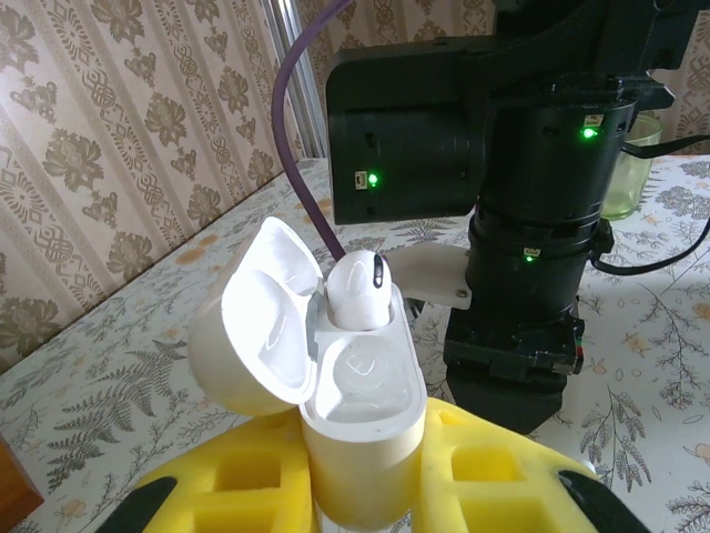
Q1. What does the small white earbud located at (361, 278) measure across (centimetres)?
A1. 1.4 centimetres

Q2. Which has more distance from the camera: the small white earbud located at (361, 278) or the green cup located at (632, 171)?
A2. the green cup

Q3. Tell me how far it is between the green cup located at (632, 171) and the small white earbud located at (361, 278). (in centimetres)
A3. 43.2 centimetres

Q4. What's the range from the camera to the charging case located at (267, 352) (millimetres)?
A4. 69 millimetres

